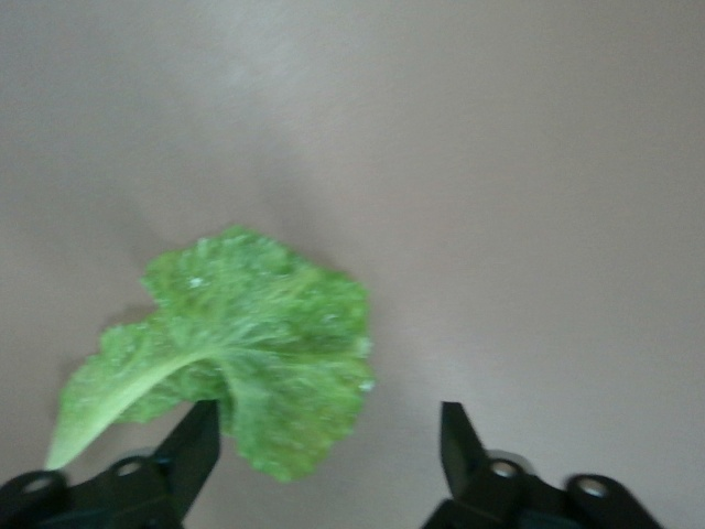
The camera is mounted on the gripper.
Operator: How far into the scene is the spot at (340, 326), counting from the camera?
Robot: ~23.0 cm
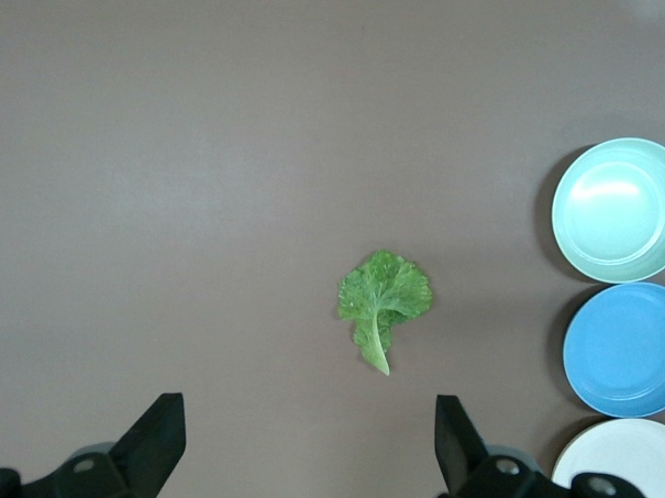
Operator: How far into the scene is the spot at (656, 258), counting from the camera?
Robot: ~58.9 cm
